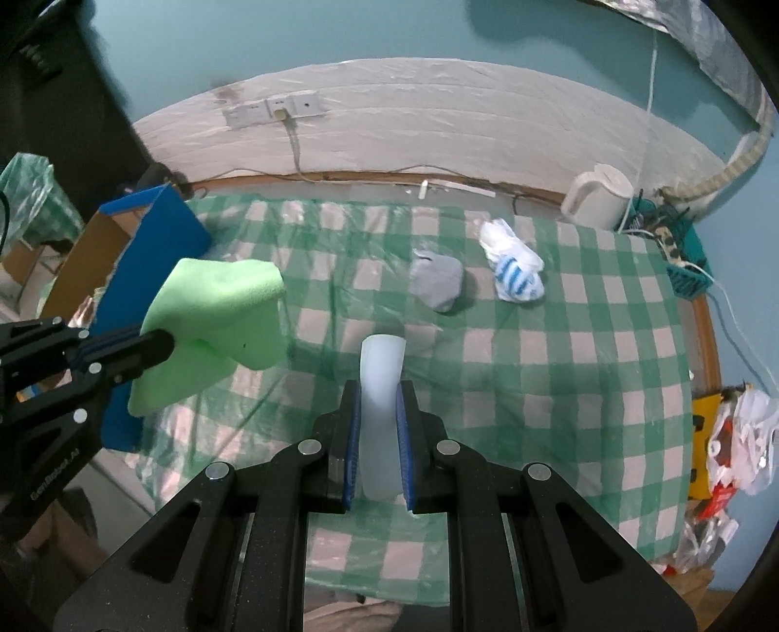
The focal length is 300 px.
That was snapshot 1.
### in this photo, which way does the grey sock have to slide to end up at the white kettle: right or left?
right

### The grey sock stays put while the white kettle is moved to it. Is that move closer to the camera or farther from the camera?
closer

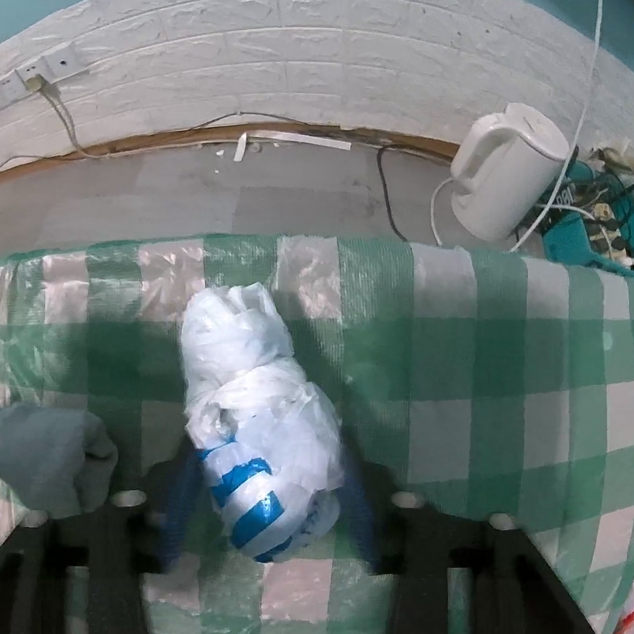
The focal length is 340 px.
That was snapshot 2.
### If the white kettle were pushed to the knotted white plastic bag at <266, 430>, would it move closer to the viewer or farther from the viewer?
closer

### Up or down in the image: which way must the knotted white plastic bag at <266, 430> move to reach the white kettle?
up

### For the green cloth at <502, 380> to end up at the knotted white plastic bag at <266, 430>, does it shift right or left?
left

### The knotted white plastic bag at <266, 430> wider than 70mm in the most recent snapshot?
no

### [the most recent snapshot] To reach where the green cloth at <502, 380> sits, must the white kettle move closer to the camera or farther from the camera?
closer

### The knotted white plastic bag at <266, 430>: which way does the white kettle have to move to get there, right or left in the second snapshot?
left

